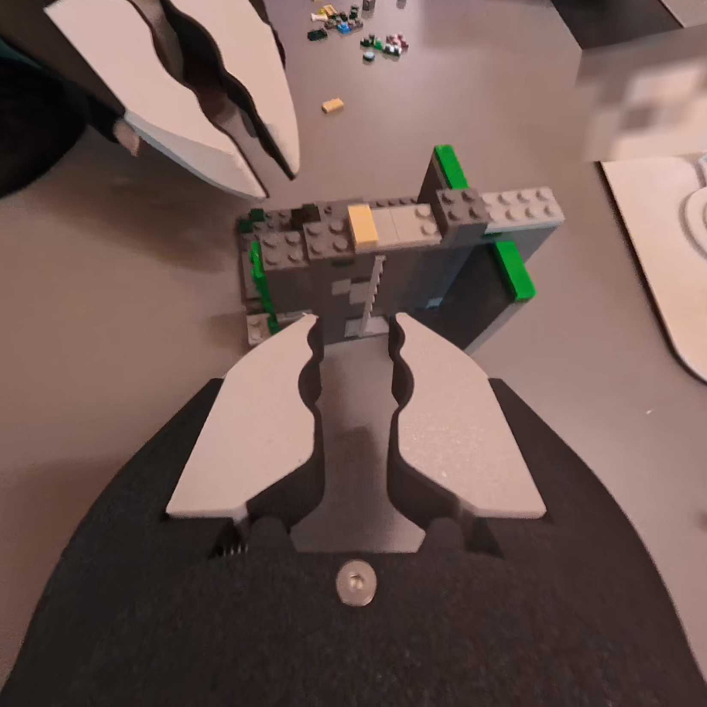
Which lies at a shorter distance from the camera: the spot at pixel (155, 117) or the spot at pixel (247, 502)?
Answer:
The spot at pixel (247, 502).
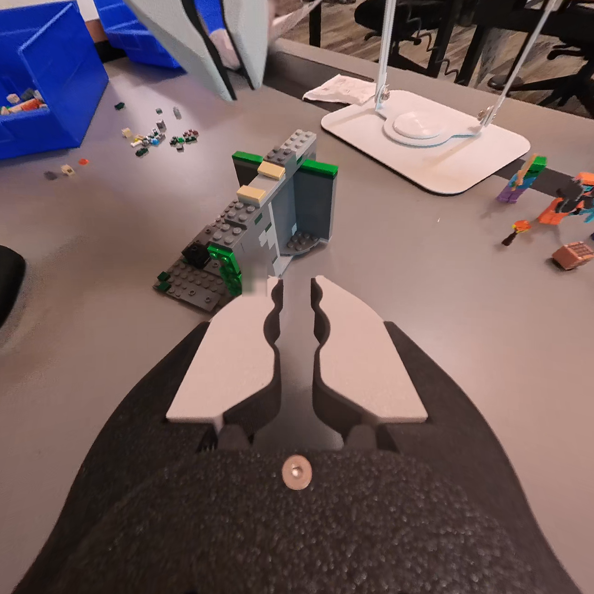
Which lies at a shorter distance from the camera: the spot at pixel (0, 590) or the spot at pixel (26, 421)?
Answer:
The spot at pixel (0, 590).
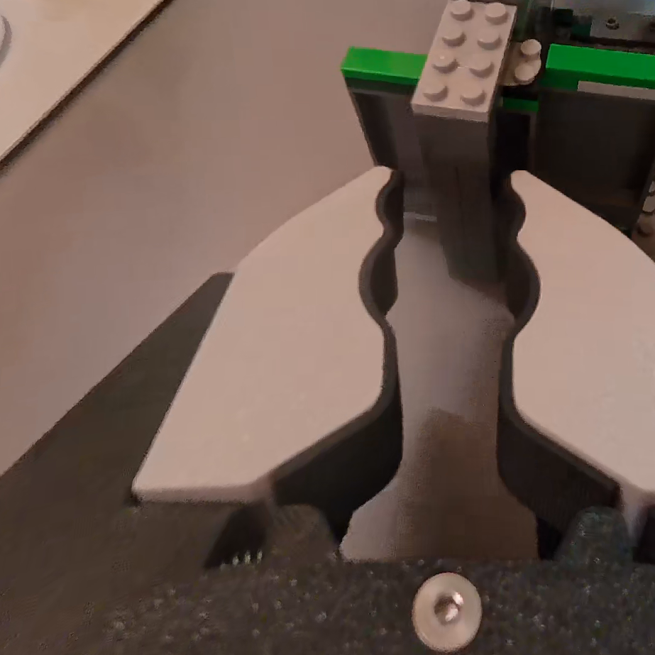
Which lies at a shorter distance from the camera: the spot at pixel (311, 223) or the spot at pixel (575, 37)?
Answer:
The spot at pixel (311, 223).
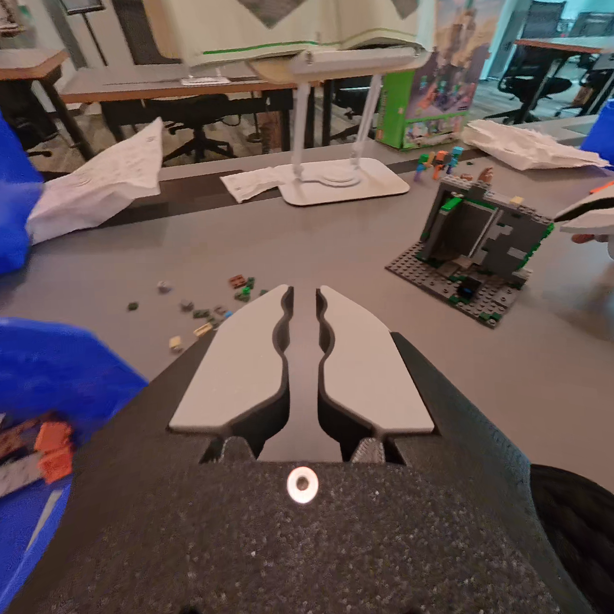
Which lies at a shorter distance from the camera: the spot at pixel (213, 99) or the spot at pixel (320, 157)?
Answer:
The spot at pixel (320, 157).
